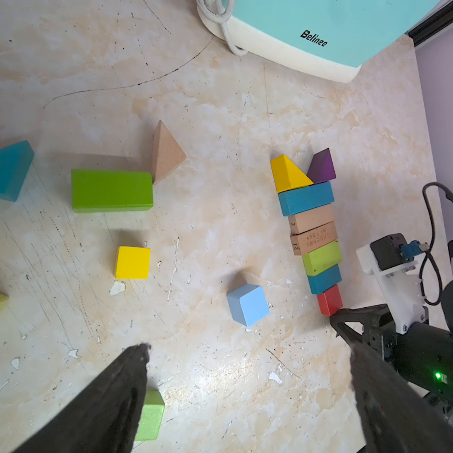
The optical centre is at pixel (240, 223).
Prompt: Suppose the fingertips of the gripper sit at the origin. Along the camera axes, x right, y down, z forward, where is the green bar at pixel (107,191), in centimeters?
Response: (-11.2, -7.0, 11.0)

